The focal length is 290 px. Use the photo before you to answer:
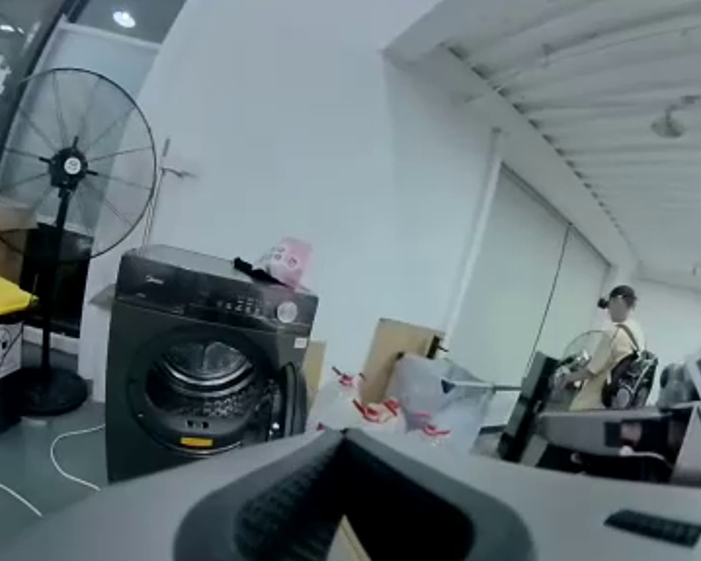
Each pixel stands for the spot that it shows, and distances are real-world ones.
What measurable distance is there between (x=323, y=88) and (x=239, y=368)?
1.590 m

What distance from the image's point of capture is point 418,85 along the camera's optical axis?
1809 mm

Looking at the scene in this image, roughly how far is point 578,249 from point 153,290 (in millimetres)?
4449

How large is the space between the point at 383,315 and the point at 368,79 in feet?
5.038

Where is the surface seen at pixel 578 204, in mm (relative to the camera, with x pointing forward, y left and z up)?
(2844, -2598, 883)

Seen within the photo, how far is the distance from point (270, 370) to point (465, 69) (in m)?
2.285

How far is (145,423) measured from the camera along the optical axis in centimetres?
75.3

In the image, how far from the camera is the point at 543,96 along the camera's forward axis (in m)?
1.787

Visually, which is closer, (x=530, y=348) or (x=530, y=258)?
(x=530, y=258)

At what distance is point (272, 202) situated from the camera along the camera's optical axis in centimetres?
152.9

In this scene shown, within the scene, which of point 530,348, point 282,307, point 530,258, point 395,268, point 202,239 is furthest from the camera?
point 530,348

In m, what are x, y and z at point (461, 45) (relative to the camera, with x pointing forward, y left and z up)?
(1.666, -0.769, 1.616)

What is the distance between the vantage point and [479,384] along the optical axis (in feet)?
5.512

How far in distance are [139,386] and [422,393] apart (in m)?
1.483

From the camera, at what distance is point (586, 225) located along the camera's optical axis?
10.352ft

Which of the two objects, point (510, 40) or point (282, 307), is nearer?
point (282, 307)

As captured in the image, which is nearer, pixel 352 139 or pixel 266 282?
pixel 266 282

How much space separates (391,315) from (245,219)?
1134 mm

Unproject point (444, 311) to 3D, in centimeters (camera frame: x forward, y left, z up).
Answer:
(223.7, -73.3, -24.2)

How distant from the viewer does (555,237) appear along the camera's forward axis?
3.030 m

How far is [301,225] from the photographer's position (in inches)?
63.69

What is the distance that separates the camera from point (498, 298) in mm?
2663

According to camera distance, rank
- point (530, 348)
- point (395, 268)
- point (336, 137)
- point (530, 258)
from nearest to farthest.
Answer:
point (336, 137) → point (395, 268) → point (530, 258) → point (530, 348)
